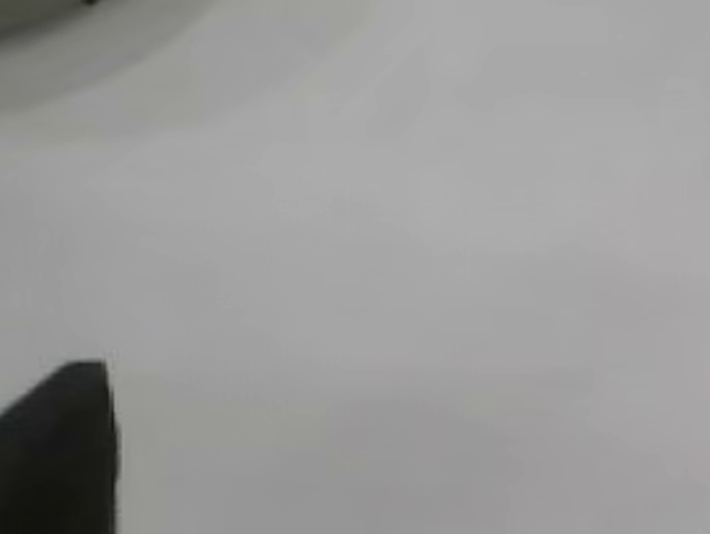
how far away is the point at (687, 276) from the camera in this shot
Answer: 14 inches
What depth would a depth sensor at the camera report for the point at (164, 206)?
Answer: 15 inches
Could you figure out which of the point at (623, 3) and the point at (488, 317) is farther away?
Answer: the point at (623, 3)
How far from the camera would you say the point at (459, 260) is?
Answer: 15 inches
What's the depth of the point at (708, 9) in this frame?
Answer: 17 inches
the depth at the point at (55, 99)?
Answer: 16 inches
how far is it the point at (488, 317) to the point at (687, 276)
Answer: 2 inches
